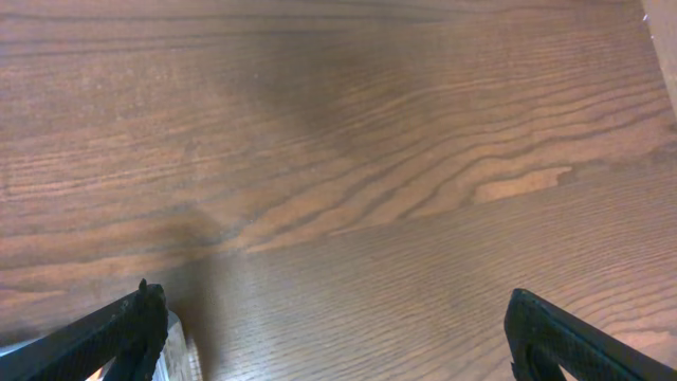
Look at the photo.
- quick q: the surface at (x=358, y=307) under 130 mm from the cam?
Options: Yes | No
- No
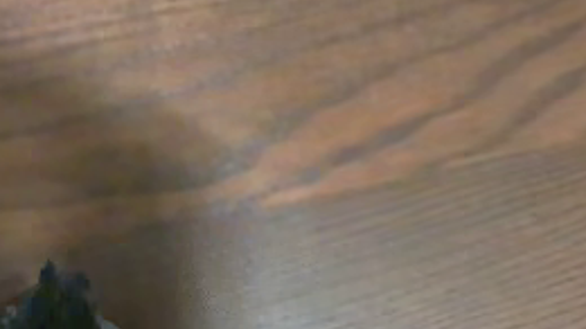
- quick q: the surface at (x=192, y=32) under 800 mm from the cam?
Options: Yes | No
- Yes
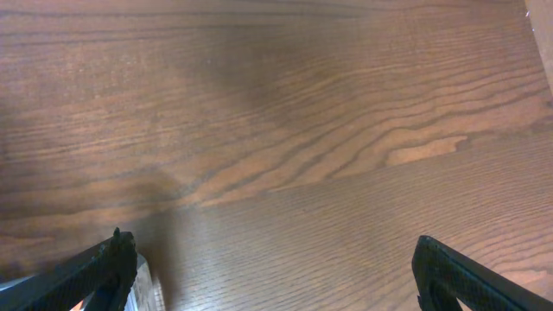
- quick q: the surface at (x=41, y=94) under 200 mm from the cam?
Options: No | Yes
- No
